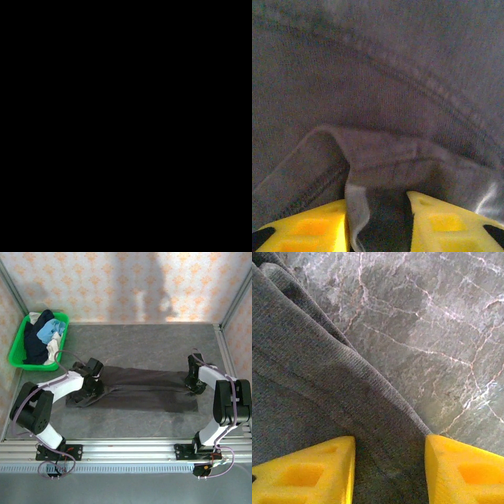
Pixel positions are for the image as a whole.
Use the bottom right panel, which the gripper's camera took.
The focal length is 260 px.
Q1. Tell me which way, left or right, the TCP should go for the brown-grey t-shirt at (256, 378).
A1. left

